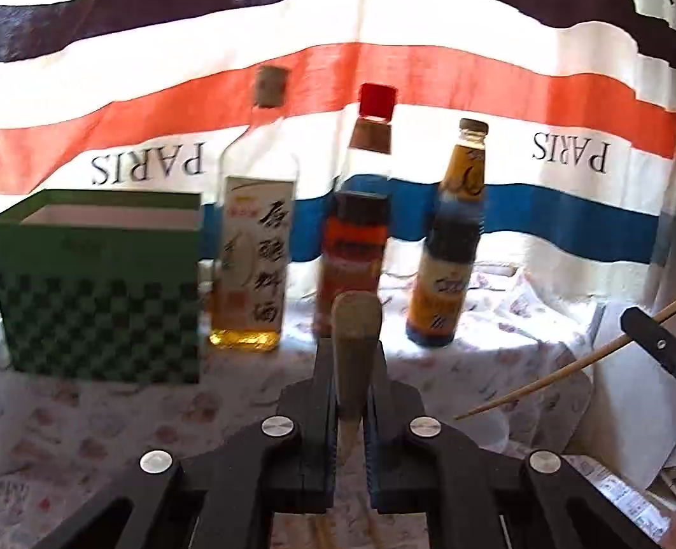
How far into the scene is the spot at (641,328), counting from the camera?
0.189 m from the camera.
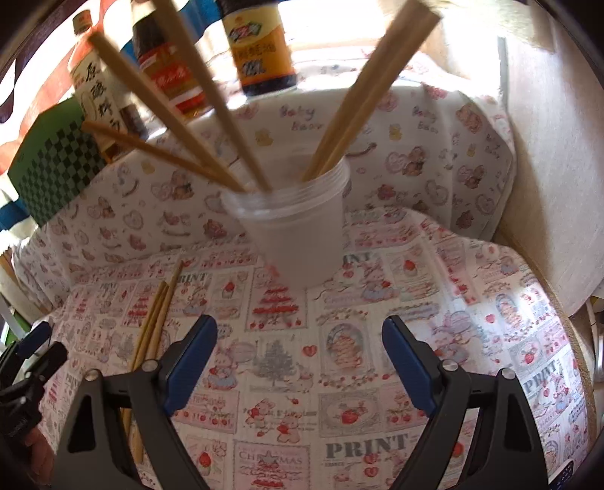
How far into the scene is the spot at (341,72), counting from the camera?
0.223 m from the camera.
